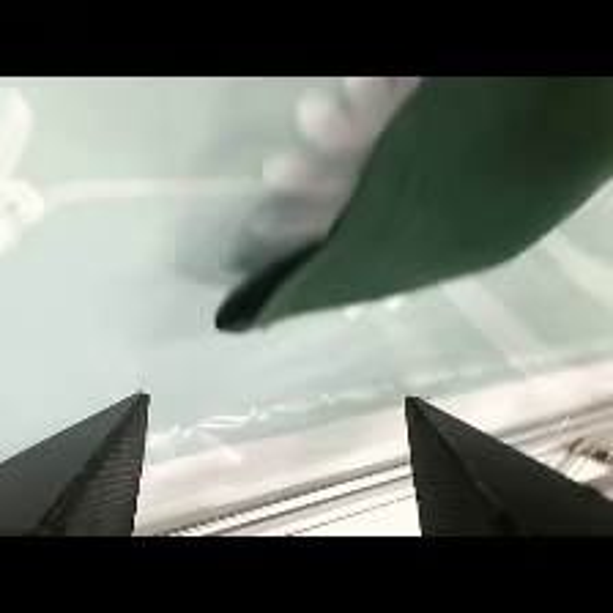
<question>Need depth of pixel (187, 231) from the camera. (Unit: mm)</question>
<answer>204 mm, roughly.</answer>
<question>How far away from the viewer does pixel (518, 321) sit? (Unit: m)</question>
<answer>Somewhere near 0.335 m.</answer>
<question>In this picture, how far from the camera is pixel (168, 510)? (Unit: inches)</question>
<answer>Approximately 12.1 in.</answer>
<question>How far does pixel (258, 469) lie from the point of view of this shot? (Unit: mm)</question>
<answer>Roughly 318 mm from the viewpoint.</answer>
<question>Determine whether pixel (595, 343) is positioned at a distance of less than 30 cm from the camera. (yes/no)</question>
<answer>no</answer>
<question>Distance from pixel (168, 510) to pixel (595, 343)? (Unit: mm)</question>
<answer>I'd say 267 mm.</answer>
